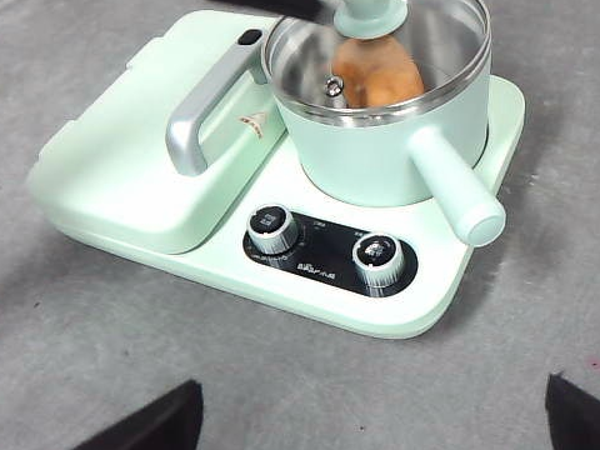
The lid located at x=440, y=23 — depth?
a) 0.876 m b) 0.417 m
b) 0.417 m
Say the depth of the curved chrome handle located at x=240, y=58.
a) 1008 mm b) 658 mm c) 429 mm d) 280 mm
c) 429 mm
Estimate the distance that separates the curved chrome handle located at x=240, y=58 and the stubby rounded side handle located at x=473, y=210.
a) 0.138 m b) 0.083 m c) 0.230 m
c) 0.230 m
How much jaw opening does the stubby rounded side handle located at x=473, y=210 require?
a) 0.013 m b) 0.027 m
b) 0.027 m
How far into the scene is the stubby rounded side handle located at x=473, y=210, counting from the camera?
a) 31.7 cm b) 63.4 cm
a) 31.7 cm
